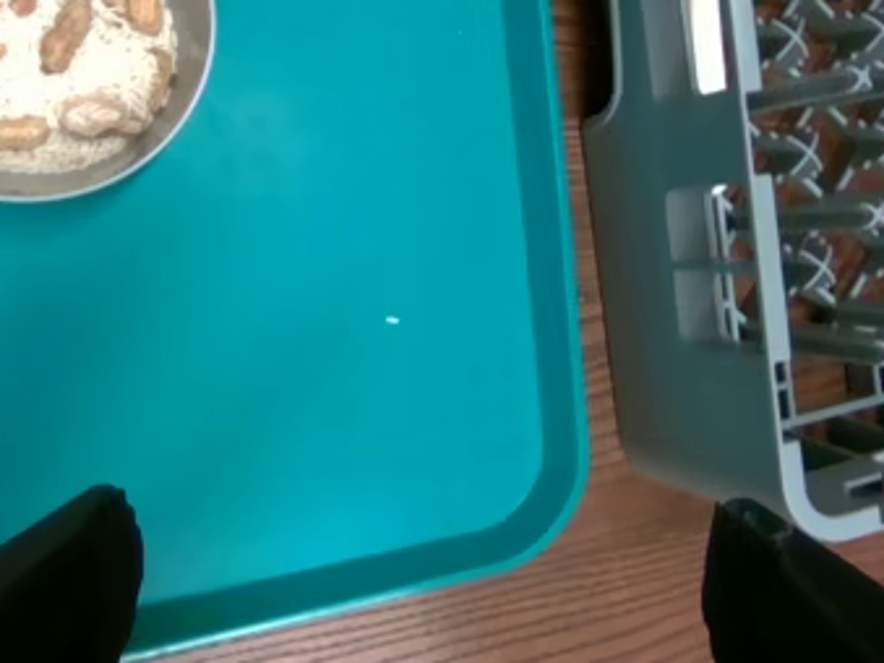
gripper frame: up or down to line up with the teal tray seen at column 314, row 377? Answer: Down.
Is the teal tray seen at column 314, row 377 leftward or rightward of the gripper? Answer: Left.
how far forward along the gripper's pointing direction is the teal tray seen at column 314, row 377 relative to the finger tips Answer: 213 millimetres.
